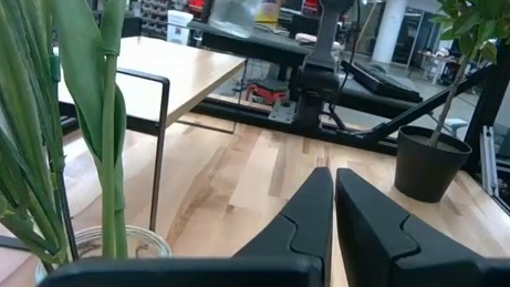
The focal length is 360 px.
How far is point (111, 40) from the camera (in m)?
0.15
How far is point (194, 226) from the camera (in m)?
0.43
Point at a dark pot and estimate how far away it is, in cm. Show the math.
Location: (429, 165)
Endpoints: (397, 156), (455, 174)
Span in the image = sqrt((455 - 397)^2 + (174 - 156)^2) = 61 px
True span ≈ 10.9 cm
Depth = focal length * true span / span in the image = 360 * 10.9 / 61 = 64.3 cm
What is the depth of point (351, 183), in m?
0.09
